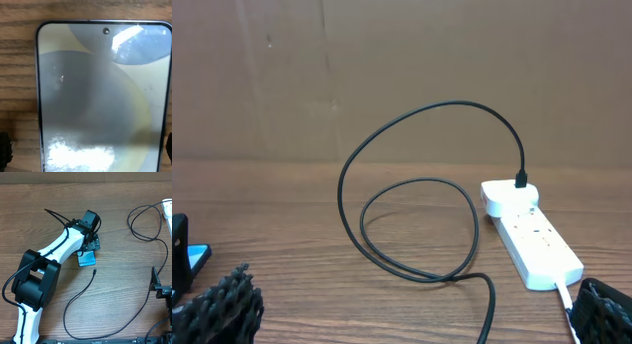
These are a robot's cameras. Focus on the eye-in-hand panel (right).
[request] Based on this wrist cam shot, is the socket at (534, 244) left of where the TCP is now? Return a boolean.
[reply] False
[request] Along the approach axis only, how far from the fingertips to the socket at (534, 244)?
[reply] 22.4 centimetres.
